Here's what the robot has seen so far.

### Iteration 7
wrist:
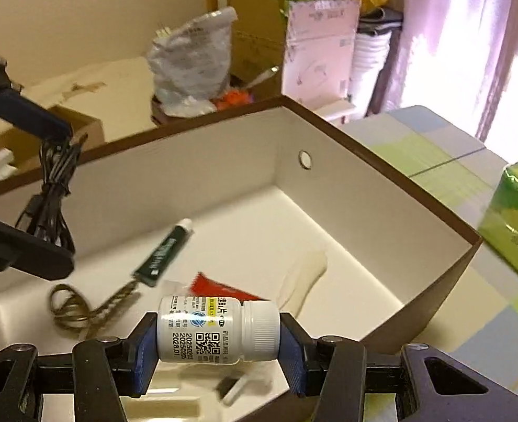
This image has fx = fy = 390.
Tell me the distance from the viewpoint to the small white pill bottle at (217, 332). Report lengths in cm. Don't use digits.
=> twelve centimetres
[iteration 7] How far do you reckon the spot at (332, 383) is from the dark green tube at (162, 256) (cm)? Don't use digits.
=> twenty-nine centimetres

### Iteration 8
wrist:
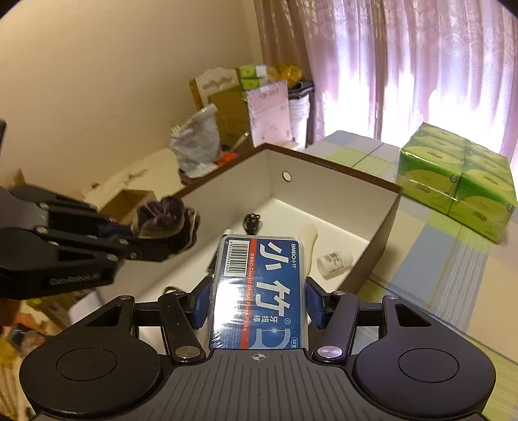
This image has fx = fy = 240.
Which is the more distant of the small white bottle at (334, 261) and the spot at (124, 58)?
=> the spot at (124, 58)
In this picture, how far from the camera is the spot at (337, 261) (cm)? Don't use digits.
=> thirty-one centimetres
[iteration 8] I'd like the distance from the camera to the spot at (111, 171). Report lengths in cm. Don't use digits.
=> one hundred thirty-seven centimetres
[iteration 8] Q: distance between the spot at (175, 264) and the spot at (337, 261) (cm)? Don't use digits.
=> twenty-four centimetres
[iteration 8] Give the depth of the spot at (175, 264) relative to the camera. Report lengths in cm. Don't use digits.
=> thirty-five centimetres
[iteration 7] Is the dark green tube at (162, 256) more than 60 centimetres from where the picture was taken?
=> nope
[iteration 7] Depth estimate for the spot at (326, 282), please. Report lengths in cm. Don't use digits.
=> thirty-four centimetres
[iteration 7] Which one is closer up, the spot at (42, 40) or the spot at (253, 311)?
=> the spot at (253, 311)
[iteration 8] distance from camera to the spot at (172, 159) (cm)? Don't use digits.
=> one hundred thirty-six centimetres
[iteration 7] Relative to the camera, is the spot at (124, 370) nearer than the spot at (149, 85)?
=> yep
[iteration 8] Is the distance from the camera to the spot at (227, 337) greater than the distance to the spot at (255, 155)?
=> nope
